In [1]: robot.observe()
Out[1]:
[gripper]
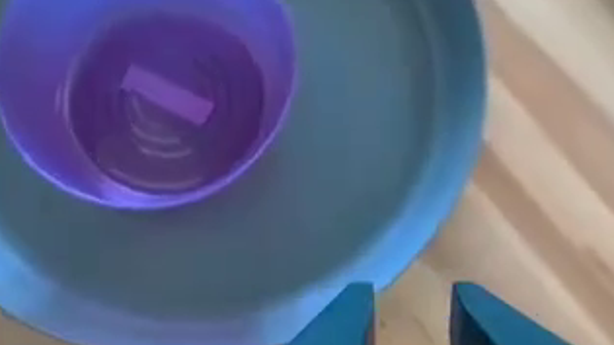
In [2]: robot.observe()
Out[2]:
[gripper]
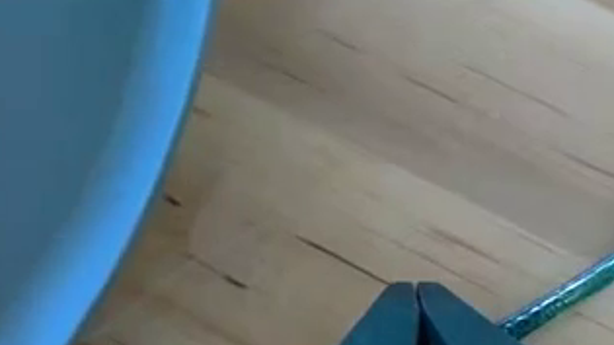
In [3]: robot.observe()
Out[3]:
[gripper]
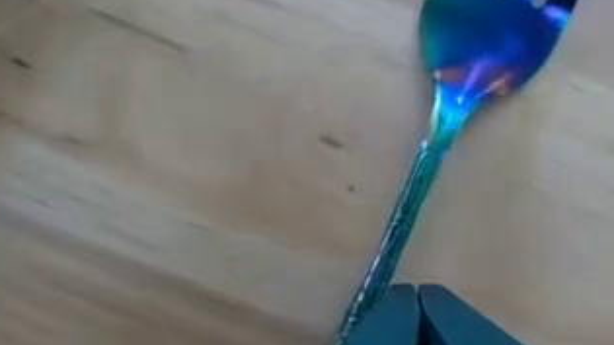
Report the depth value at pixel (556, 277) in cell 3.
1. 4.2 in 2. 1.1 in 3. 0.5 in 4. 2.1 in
1
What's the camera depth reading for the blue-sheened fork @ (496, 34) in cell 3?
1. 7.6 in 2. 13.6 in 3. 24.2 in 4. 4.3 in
4
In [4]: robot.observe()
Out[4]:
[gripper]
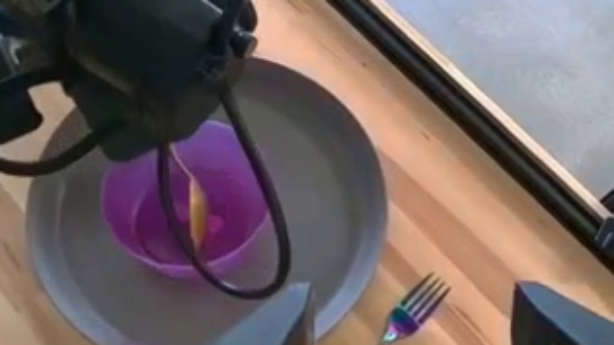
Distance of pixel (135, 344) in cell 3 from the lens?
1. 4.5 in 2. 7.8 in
1
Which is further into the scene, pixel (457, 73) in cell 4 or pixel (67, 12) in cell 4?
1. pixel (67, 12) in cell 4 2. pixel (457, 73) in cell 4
2
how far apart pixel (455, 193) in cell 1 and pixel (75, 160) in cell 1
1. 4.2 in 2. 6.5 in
2
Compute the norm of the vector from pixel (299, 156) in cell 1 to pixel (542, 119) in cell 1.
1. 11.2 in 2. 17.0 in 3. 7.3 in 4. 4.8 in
4
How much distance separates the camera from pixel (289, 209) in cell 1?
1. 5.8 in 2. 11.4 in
2
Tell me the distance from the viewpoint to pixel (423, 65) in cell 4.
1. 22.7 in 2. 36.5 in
1
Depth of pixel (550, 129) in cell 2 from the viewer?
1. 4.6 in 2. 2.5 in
1
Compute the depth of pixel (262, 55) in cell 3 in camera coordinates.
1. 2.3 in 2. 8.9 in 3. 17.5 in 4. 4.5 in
4
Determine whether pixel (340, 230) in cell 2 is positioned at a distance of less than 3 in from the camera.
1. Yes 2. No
2
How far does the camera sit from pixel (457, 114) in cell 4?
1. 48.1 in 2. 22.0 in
2
